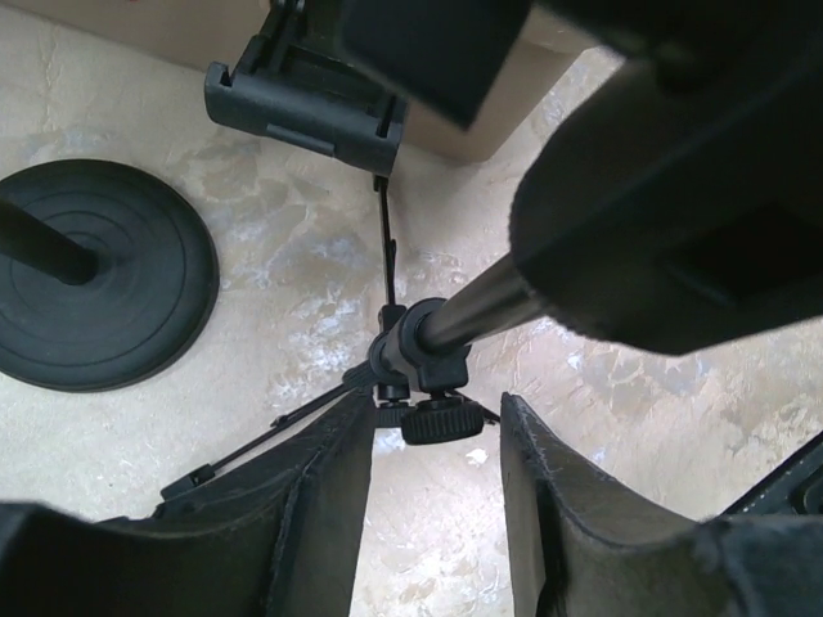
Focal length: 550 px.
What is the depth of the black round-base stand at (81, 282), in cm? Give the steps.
Actual span ≈ 10.6 cm
Endpoints: (81, 161), (81, 391)
Apparent span = 391 − 161 = 230 px
Distance = focal length × actual span / apparent span = 550 × 10.6 / 230 = 25.3 cm
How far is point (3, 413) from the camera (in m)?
0.24
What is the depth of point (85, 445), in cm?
25.1
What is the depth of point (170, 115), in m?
0.28
